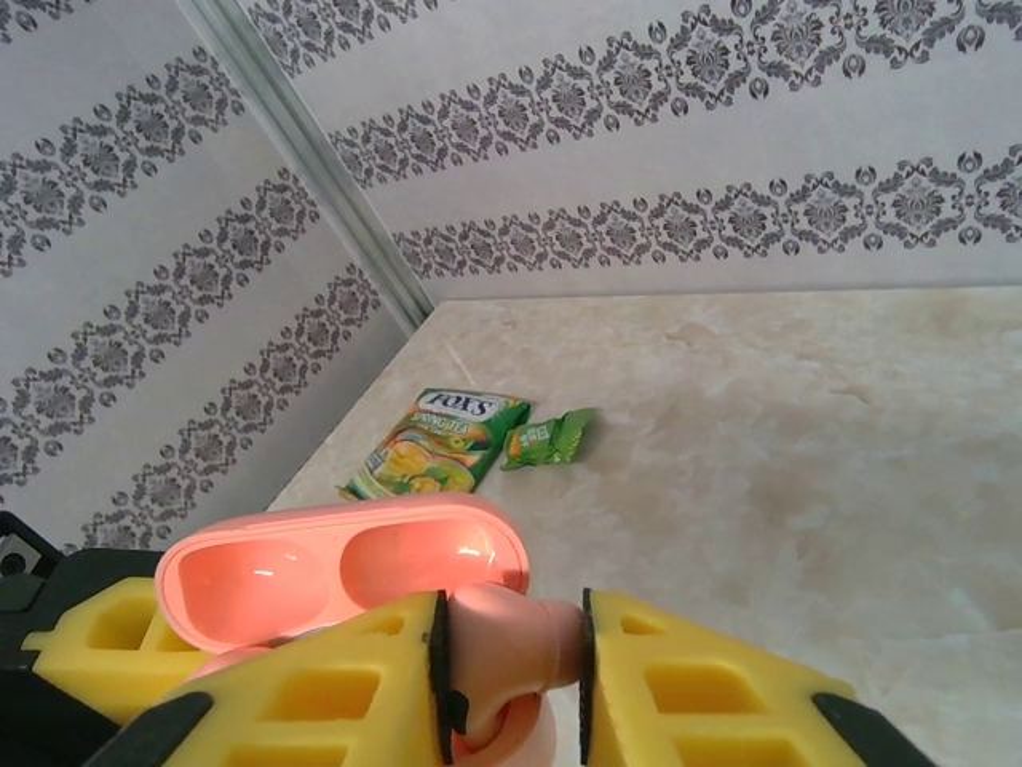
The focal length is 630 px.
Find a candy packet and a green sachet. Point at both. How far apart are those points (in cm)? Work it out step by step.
Candy packet: pixel (444, 443), depth ≈ 56.1 cm
Green sachet: pixel (551, 440), depth ≈ 50.7 cm
Gap in the image plane ≈ 9.2 cm
Depth gap = 56.1 - 50.7 = 5.4 cm
Straight-line distance = sqrt(gap in the image plane^2 + depth gap^2) = sqrt(9.2^2 + 5.4^2) = 10.7 cm
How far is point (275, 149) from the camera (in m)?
0.692
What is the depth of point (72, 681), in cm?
10.7
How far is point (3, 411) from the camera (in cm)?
52.8
